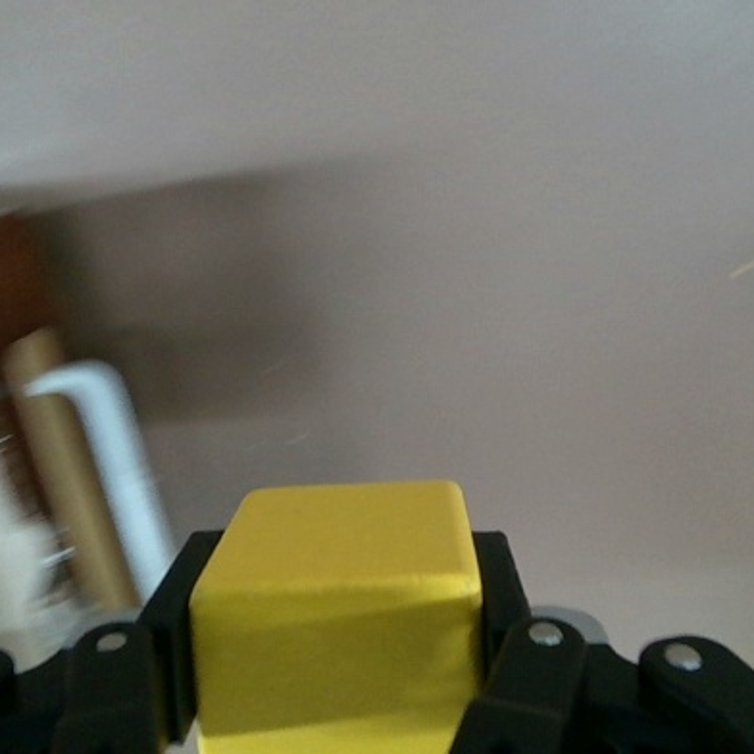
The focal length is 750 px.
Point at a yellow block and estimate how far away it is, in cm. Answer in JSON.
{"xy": [339, 591], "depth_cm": 12.9}
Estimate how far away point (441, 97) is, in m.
0.45
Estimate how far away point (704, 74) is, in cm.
42.9
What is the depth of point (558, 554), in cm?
53.3
